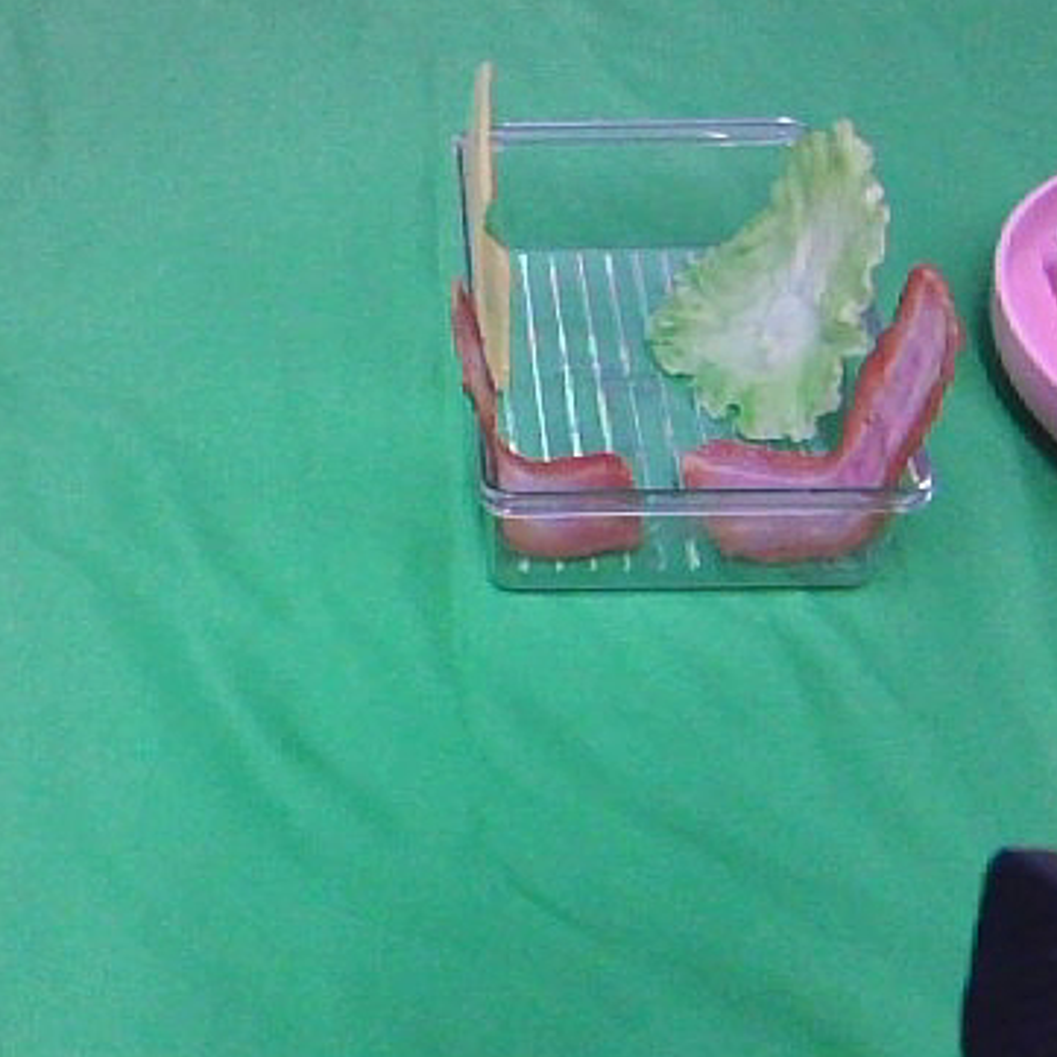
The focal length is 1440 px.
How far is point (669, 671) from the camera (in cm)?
44.1
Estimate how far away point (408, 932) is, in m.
0.386
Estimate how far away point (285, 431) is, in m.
0.506
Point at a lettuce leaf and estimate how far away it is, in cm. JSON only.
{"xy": [759, 323], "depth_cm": 52.6}
